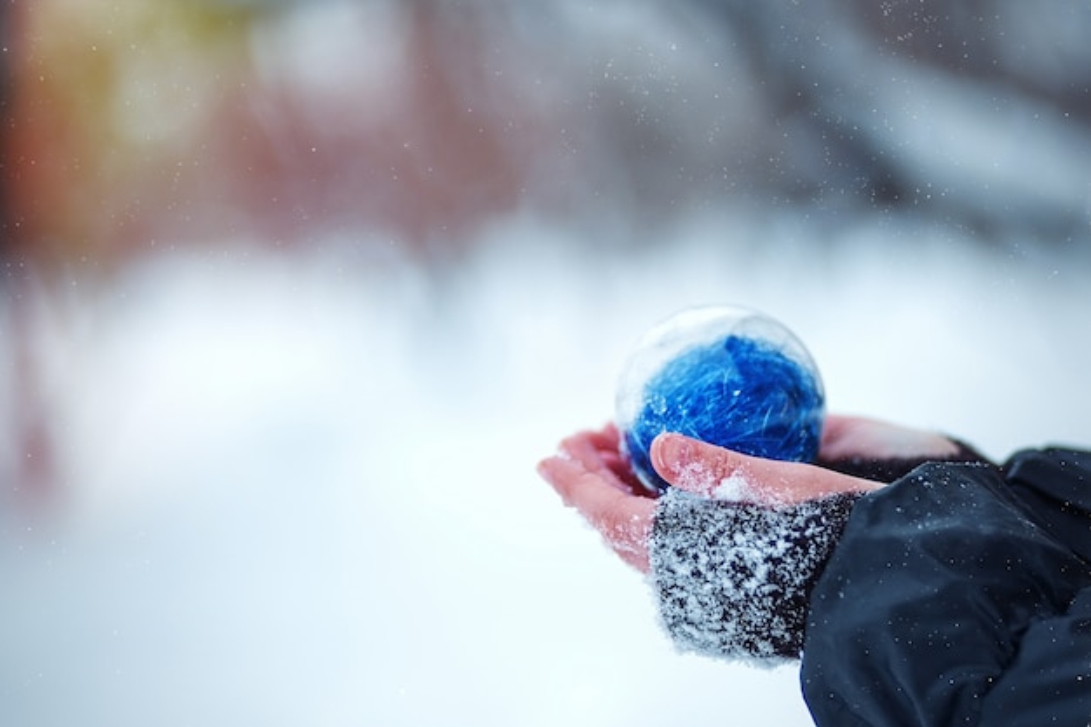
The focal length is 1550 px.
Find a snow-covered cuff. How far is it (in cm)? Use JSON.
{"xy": [741, 572], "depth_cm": 65.5}
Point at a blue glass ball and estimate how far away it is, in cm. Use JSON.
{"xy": [720, 389], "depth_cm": 73.3}
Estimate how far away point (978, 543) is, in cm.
62.2
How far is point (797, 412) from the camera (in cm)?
74.4
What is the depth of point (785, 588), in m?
0.65
